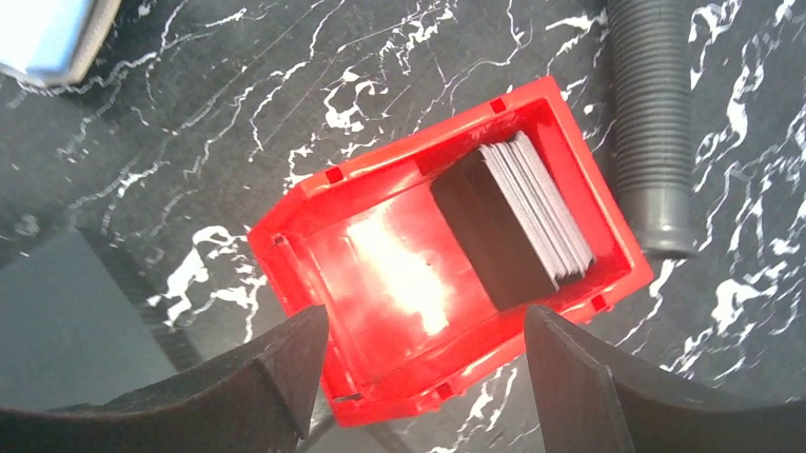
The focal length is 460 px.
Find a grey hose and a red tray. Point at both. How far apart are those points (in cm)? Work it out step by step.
Grey hose: pixel (648, 21), depth ≈ 29.1 cm
Red tray: pixel (356, 250), depth ≈ 28.9 cm
Offset across the image ≈ 23.8 cm
Depth offset = 29.1 - 28.9 = 0.2 cm
Distance = sqrt(offset across the image^2 + depth offset^2) = sqrt(23.8^2 + 0.2^2) = 23.8 cm
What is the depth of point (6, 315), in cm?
23.4
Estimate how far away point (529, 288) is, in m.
0.269
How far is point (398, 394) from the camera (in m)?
0.226
